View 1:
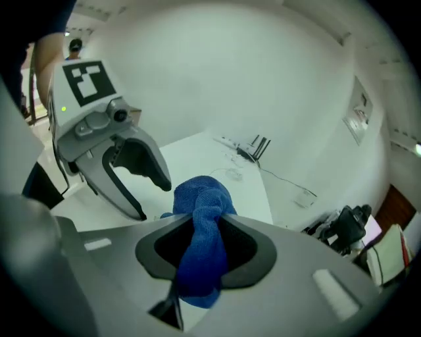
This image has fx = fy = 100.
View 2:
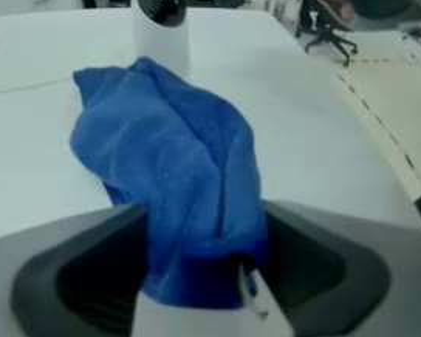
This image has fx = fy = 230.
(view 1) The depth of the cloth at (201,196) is 10.2 cm.
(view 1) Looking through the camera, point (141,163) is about 14.3 cm away.
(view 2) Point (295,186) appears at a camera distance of 19.9 cm.
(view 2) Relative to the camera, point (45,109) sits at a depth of 21.6 cm.
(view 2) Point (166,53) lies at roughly 23.3 cm from the camera.
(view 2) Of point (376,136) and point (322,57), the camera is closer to point (376,136).
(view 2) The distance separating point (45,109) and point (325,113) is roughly 31.9 cm.
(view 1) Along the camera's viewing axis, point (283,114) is 73.7 cm out.
